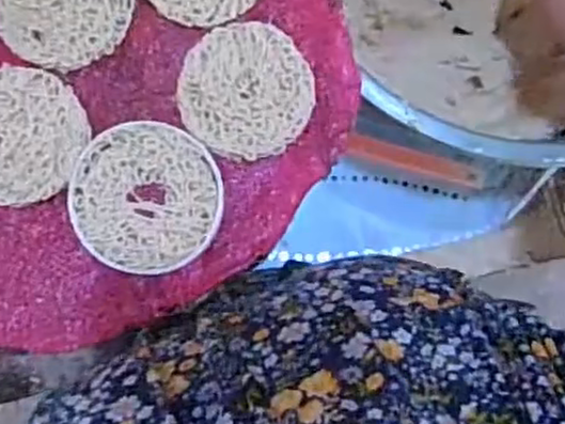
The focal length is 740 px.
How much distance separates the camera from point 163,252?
42.9 centimetres

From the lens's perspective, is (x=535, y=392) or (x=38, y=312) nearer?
(x=535, y=392)

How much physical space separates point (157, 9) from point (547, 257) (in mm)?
411

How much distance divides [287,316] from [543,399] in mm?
136

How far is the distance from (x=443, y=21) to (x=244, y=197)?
0.901 feet

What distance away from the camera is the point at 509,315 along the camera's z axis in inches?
12.86

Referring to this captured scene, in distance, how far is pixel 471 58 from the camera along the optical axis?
0.600 meters

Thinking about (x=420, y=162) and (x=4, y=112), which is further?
(x=420, y=162)

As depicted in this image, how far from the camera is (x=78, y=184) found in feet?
1.414

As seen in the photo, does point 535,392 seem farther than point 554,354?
No

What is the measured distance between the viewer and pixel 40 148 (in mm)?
430

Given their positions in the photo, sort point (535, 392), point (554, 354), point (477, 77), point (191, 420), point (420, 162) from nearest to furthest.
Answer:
point (535, 392)
point (554, 354)
point (191, 420)
point (477, 77)
point (420, 162)

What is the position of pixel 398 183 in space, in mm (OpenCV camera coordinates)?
(105, -26, 663)

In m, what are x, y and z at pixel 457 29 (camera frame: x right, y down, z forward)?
(0.146, -0.152, 0.608)

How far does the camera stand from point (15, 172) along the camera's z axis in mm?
429

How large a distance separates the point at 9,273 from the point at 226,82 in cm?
16.6

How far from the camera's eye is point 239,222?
0.436 m

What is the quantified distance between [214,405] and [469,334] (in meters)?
0.117

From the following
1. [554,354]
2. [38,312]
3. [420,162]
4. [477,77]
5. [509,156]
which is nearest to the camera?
[554,354]

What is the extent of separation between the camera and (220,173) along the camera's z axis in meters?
0.434

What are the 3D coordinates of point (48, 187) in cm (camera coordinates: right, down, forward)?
(-13.4, -1.4, 43.2)

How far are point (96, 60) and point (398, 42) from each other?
26.2 centimetres

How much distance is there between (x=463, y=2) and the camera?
0.611 meters
